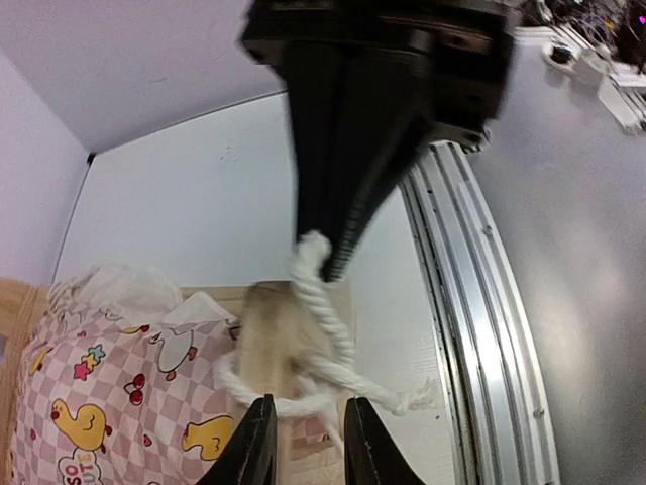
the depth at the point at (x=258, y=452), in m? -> 0.070 m
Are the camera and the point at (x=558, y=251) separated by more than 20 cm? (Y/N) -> Y
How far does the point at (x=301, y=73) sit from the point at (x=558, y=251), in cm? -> 44.1 cm
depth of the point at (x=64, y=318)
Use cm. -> 31.1 cm
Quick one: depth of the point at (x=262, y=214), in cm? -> 53.3 cm
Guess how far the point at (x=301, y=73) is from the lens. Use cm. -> 10.3 cm
